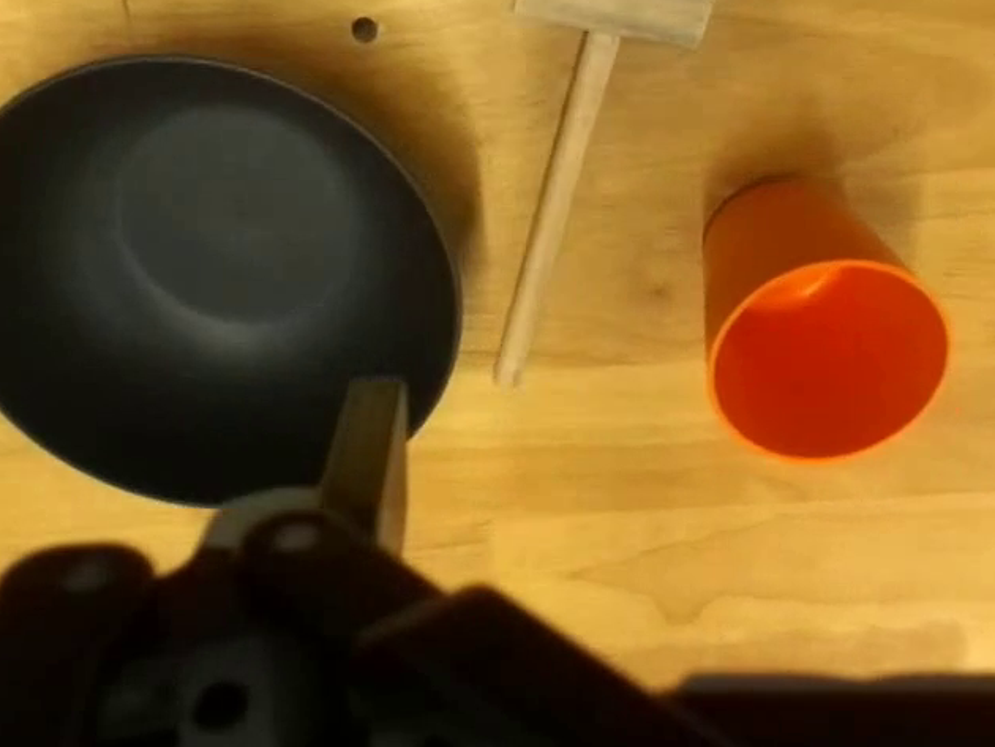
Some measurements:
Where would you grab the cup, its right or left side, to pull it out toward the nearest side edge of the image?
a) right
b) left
a
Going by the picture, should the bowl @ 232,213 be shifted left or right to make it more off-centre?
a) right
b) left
b
